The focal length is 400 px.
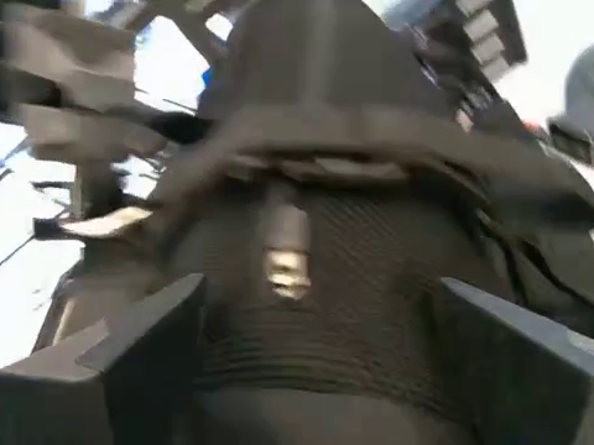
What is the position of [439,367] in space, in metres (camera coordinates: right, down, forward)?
(0.034, 0.035, 0.097)

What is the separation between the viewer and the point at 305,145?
4.82 inches

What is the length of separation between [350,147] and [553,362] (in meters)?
0.077

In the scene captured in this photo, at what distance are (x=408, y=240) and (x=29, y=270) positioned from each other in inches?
160.93

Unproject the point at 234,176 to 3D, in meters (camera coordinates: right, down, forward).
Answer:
(-0.020, -0.015, 0.127)

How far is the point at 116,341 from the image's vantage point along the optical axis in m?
0.067

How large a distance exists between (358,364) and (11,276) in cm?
416.0

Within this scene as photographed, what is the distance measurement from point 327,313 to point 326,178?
4.1cm

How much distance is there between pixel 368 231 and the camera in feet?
0.376

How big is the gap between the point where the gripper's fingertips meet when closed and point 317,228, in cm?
1.9

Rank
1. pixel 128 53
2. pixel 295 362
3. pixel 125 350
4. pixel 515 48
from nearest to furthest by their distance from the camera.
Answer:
pixel 125 350, pixel 295 362, pixel 128 53, pixel 515 48

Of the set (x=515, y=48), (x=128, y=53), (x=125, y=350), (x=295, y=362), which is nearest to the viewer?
(x=125, y=350)

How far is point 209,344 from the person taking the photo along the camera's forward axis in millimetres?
101

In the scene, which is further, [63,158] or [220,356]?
[63,158]

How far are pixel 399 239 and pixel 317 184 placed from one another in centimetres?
2.9

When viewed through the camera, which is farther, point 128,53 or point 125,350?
point 128,53

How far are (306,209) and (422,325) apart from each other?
0.145ft

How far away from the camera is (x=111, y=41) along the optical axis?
218 millimetres

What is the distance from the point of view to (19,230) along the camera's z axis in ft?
10.608

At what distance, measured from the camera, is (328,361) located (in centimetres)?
9.2

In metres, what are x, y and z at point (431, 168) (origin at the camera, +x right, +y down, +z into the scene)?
(0.042, -0.017, 0.127)

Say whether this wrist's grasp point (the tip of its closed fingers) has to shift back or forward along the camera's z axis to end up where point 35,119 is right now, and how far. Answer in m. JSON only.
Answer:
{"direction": "forward", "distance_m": 0.104}

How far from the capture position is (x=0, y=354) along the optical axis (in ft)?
9.983

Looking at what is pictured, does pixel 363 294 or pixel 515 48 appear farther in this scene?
pixel 515 48

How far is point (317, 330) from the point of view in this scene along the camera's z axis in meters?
0.097

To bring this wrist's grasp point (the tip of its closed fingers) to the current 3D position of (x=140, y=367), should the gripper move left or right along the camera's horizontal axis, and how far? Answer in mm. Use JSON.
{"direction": "left", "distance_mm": 34}

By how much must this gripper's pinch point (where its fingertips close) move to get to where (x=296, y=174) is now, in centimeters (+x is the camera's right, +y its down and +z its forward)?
(-0.7, -3.4, 1.0)
